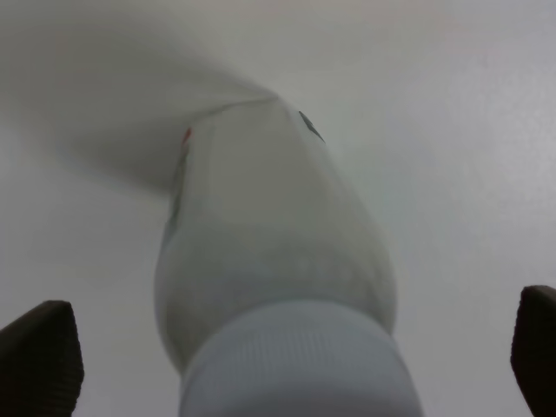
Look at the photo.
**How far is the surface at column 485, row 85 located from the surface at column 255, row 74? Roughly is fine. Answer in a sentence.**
The actual distance between the surface at column 485, row 85 and the surface at column 255, row 74 is close to 9 cm.

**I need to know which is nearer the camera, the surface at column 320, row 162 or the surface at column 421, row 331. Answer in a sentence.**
In the comparison between the surface at column 320, row 162 and the surface at column 421, row 331, the closer to the camera is the surface at column 320, row 162.

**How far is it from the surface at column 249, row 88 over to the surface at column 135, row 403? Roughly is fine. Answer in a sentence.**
Measured point to point, the surface at column 249, row 88 and the surface at column 135, row 403 are 16 cm apart.

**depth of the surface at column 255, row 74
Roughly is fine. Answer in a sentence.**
Judging by eye, the surface at column 255, row 74 is 20 cm from the camera.

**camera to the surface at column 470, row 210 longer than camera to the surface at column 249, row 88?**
Yes.

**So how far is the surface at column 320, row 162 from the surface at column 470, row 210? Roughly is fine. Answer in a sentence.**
The straight-line distance between the surface at column 320, row 162 and the surface at column 470, row 210 is 8 cm.

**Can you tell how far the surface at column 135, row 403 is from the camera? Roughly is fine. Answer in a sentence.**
Looking through the camera, the surface at column 135, row 403 is about 26 cm away.

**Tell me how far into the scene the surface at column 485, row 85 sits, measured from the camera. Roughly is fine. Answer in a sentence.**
Relative to the camera, the surface at column 485, row 85 sits at a depth of 22 cm.

